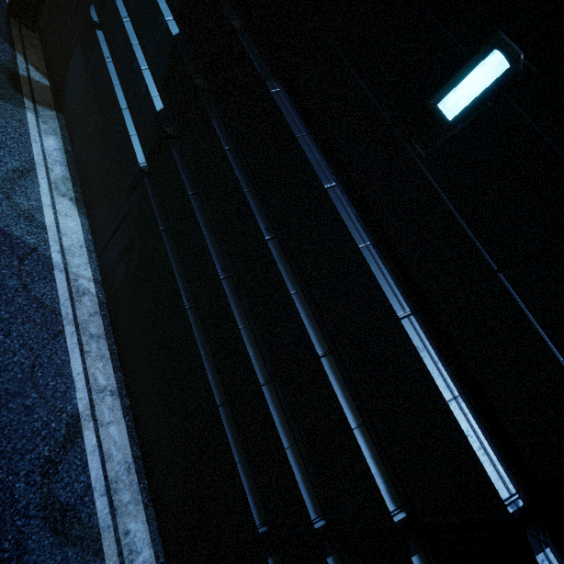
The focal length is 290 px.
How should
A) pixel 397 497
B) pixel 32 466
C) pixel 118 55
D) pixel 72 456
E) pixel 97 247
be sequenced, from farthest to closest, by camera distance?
pixel 97 247 > pixel 118 55 > pixel 72 456 > pixel 32 466 > pixel 397 497

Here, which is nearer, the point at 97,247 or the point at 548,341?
the point at 548,341

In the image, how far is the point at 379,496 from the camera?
2723 mm

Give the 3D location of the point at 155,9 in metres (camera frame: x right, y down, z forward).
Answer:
(-2.23, -4.80, 5.14)

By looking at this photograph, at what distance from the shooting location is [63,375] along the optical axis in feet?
18.4

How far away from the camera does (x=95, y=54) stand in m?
6.72

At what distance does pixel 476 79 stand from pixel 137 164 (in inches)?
212

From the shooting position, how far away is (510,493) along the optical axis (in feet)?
7.15

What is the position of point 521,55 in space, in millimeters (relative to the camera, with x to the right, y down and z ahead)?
(1730, -1639, 2087)

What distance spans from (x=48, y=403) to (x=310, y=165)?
5.95 m

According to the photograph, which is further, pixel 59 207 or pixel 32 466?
pixel 59 207

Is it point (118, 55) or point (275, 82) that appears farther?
point (118, 55)

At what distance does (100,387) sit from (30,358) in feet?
4.23

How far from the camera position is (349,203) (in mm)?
3084

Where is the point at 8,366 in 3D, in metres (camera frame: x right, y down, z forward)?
(-4.70, 1.46, 5.12)

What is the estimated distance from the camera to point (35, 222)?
21.8 ft

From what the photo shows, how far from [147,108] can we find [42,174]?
410 cm

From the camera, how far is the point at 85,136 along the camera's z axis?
7.62 m

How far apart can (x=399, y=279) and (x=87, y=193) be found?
799 cm

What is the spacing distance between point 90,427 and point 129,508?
5.18 ft

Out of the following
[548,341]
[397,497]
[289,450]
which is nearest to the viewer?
[548,341]

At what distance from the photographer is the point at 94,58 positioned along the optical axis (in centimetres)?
678

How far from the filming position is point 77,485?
4988 mm
